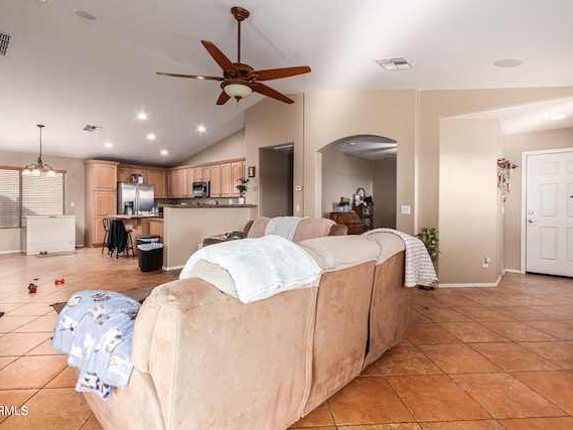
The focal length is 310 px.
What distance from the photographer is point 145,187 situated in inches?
343

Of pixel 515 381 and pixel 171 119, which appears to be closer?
pixel 515 381

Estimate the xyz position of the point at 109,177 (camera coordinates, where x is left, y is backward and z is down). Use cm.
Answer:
(466, -816, -98)

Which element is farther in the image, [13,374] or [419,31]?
[419,31]

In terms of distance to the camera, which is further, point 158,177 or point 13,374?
point 158,177

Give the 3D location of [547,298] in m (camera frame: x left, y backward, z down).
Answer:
(-3.23, -3.99, 1.04)

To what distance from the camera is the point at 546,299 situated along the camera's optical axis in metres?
3.94

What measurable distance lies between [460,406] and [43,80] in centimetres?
634

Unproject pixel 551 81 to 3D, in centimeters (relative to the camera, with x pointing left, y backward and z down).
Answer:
(-324, -395, -164)

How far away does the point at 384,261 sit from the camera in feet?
6.63

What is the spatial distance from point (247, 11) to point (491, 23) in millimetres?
2270

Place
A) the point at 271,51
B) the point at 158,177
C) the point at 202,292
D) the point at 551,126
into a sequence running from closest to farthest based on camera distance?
the point at 202,292 < the point at 271,51 < the point at 551,126 < the point at 158,177

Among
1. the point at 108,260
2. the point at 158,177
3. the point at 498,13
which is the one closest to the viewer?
the point at 498,13

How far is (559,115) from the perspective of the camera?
14.9 feet

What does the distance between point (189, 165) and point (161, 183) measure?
125 centimetres

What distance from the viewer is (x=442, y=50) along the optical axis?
347 centimetres

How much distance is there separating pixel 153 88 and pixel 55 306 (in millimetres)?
3762

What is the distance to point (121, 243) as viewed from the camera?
651 cm

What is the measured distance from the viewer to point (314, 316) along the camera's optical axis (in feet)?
4.97

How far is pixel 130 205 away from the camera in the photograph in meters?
8.35

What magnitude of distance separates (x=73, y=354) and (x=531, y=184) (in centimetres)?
654

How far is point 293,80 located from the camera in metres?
4.84

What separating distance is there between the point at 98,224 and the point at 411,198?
7471 mm
